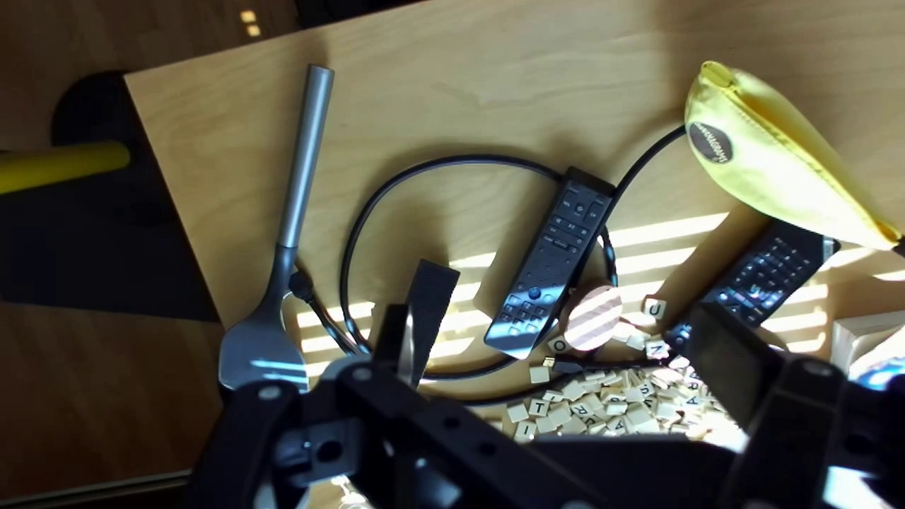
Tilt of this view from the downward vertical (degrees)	18
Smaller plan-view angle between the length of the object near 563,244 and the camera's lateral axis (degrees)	67
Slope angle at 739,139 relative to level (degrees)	64
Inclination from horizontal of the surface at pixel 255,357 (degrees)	5
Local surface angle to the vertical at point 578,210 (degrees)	89
